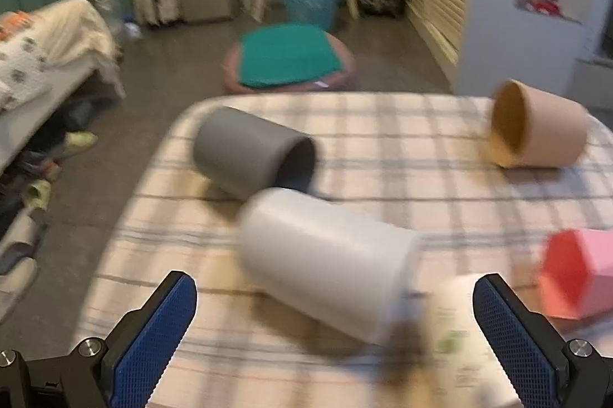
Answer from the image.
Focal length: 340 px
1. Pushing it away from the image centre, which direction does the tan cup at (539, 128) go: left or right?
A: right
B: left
A: right
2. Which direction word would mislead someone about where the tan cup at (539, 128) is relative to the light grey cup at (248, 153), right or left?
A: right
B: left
B: left
